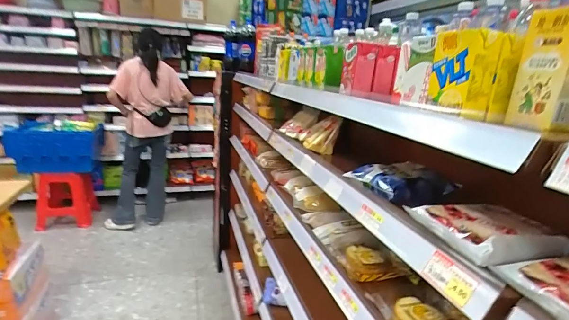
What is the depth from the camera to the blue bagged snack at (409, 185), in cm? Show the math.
Edge pixels: (343, 175), (460, 188)
True size across the view ≈ 23.5 cm
Size in pixels = √((460 - 343)² + (188 - 175)²) = 118 px
Focal length ≈ 330 px
Depth = focal length × true size / size in pixels = 330 × 23.5 / 118 = 65.7 cm
